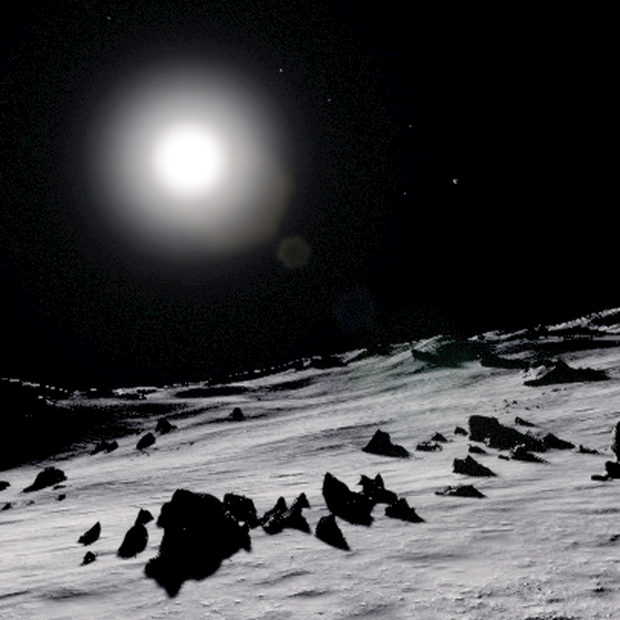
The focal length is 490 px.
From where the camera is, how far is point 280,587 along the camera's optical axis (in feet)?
25.9

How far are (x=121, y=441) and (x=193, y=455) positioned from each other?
31.1 meters

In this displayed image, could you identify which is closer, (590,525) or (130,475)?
(590,525)

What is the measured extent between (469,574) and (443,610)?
1.46 metres

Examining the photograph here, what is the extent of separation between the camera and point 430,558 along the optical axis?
879 centimetres

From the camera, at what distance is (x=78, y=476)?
37.9m

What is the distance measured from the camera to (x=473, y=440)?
2642cm

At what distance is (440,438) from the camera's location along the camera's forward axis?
28.4 metres

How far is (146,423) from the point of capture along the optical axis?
257ft

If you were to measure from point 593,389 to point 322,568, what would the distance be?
40600 millimetres

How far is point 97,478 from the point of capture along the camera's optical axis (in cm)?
3467

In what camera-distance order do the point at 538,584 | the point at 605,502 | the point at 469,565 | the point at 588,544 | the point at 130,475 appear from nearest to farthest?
the point at 538,584 < the point at 469,565 < the point at 588,544 < the point at 605,502 < the point at 130,475

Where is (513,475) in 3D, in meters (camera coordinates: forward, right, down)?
(16.79, 6.89, 5.61)

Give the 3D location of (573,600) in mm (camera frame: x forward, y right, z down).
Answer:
(6503, 3403, 3759)

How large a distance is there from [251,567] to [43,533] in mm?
10197

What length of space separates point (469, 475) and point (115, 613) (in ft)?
44.2

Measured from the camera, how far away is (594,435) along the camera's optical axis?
74.4 ft

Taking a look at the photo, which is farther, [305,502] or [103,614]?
[305,502]

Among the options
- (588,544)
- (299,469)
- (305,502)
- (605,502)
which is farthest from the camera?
(299,469)

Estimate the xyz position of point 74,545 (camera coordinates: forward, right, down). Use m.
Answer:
(12.88, -5.92, 5.95)

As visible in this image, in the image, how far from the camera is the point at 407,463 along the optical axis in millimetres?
22342

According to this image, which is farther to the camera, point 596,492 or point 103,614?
point 596,492

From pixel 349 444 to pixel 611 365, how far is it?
43306 millimetres
